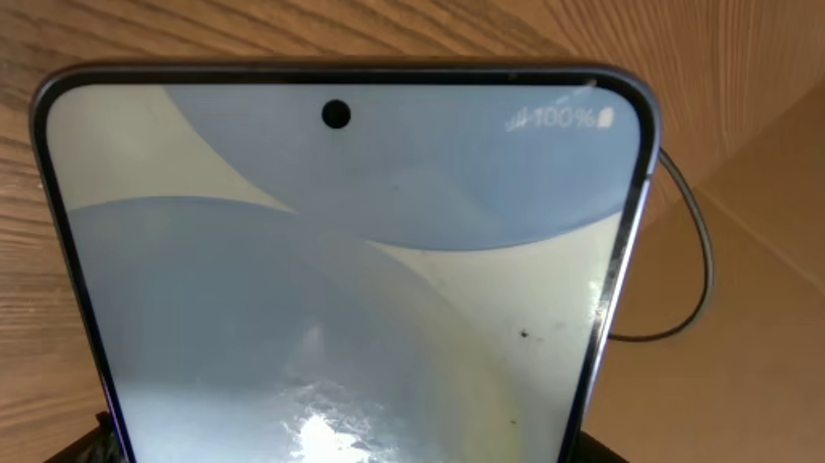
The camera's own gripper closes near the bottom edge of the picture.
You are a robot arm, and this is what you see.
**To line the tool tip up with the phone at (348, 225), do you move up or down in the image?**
Up.

